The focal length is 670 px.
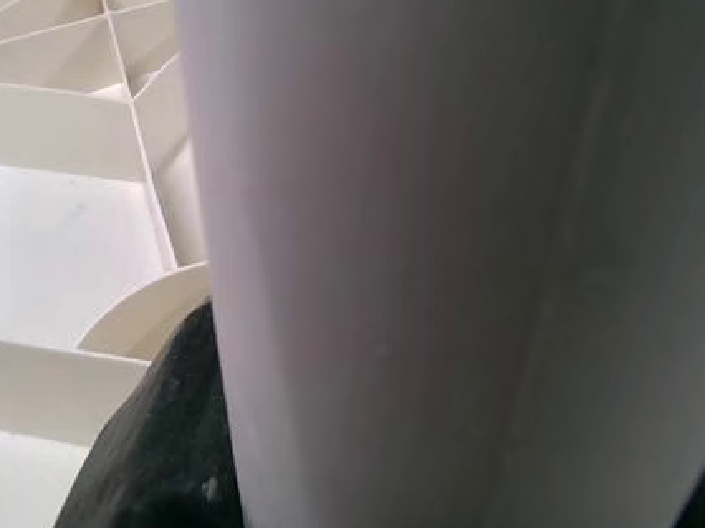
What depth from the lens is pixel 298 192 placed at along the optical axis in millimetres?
49

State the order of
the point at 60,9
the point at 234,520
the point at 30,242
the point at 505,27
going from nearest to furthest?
1. the point at 505,27
2. the point at 234,520
3. the point at 30,242
4. the point at 60,9

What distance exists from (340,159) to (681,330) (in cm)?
3.0

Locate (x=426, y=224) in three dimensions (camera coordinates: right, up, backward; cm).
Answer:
(0.5, 0.3, -4.7)

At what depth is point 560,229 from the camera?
4.6cm

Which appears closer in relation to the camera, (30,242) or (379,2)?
(379,2)

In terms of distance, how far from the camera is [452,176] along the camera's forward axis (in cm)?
4.5

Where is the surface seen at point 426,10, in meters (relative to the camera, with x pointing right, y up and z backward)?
(0.004, 0.015, -0.040)

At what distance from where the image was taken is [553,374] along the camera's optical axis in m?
0.053

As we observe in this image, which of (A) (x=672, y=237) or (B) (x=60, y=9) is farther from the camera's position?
(B) (x=60, y=9)

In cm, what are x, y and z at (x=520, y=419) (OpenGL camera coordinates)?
(1.4, -1.3, -5.6)

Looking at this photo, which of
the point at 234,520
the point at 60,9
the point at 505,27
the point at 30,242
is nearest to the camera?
the point at 505,27

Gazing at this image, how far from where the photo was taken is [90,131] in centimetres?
24.0

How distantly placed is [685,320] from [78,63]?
286 millimetres

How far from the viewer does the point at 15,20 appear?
299 millimetres

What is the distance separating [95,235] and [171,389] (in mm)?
170

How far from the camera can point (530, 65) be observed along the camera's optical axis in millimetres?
40

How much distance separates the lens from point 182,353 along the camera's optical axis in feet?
0.226

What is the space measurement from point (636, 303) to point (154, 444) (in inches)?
1.67

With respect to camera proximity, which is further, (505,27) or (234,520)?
(234,520)

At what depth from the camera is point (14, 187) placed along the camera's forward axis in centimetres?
23.9
